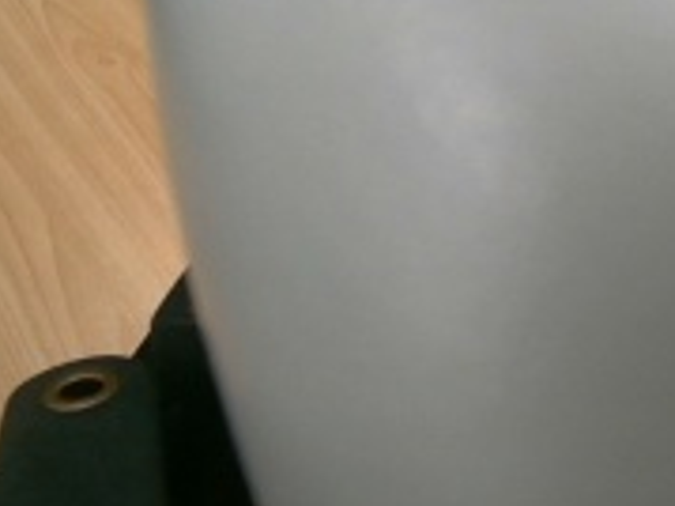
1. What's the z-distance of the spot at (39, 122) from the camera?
Seen from the camera, the spot at (39, 122) lies at a depth of 38.1 cm.
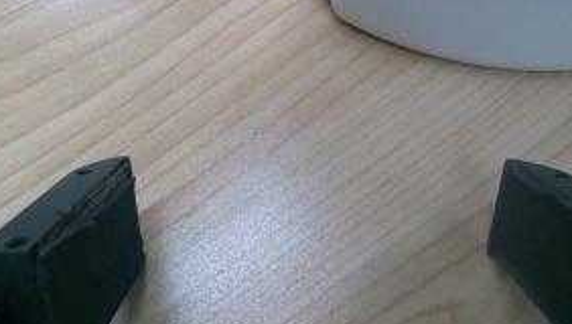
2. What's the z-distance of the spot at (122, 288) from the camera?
Seen from the camera, the spot at (122, 288) lies at a depth of 8.4 cm.
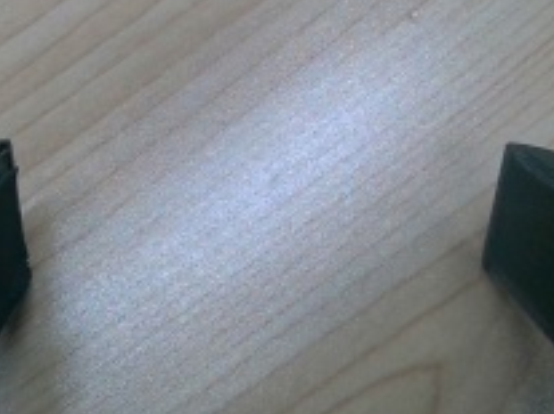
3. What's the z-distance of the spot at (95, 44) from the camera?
Seen from the camera, the spot at (95, 44) lies at a depth of 11.6 cm.
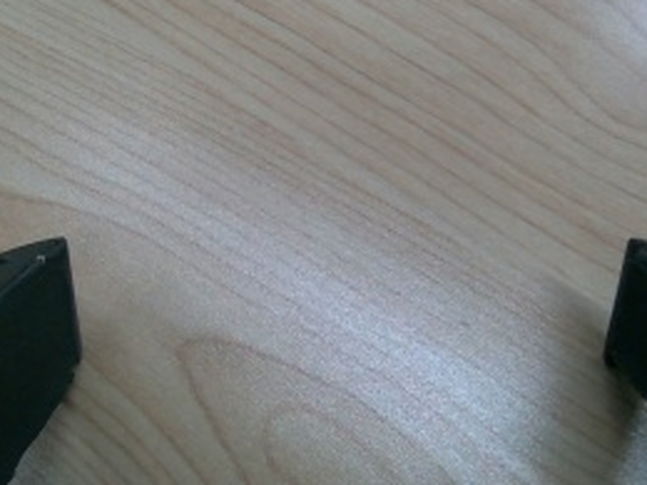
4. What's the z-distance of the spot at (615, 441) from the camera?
Seen from the camera, the spot at (615, 441) lies at a depth of 9.4 cm.
